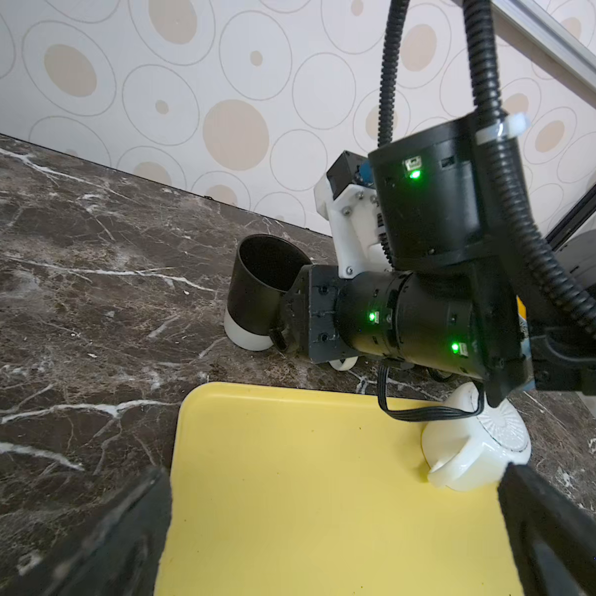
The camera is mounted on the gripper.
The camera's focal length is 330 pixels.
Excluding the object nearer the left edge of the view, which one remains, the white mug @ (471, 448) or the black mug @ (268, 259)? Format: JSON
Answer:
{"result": "the white mug"}
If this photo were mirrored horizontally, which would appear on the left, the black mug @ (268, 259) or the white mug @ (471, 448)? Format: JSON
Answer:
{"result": "the white mug"}
